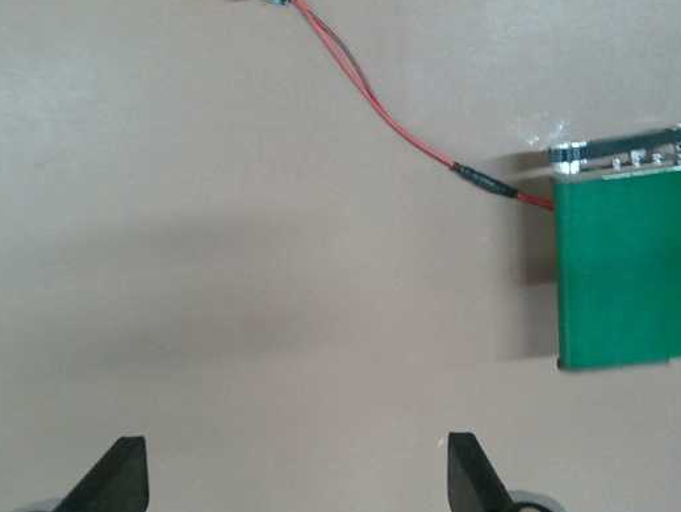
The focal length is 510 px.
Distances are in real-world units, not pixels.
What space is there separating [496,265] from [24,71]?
436 mm

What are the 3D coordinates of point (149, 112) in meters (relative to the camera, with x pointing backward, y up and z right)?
(-0.425, 0.121, -0.161)

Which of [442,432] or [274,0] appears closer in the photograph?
[274,0]

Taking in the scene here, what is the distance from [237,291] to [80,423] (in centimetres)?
21.7

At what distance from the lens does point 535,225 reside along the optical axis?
44.5 cm

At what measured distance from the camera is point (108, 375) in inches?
19.25

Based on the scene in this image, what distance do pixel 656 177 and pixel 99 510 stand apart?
0.39 metres

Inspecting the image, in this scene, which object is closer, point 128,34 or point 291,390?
point 128,34

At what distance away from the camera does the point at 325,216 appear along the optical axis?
446mm

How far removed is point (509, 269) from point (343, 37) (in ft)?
0.80

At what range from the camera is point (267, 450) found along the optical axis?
1.664ft

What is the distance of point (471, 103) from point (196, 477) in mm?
445

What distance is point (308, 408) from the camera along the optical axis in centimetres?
49.4

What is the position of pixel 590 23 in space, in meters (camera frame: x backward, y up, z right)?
(-0.402, 0.185, 0.199)

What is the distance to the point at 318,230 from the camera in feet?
1.47

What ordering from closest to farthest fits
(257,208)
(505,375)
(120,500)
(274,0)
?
(120,500) → (274,0) → (257,208) → (505,375)

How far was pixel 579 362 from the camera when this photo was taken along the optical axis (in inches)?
15.78

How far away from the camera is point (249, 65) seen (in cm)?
41.5

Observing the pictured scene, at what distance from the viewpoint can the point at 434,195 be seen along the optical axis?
440 millimetres

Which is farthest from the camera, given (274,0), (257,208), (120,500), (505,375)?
(505,375)

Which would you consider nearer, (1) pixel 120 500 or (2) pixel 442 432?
(1) pixel 120 500

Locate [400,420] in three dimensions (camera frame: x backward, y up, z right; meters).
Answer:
(-0.496, -0.160, 0.058)

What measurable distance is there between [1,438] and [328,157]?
1.431 ft
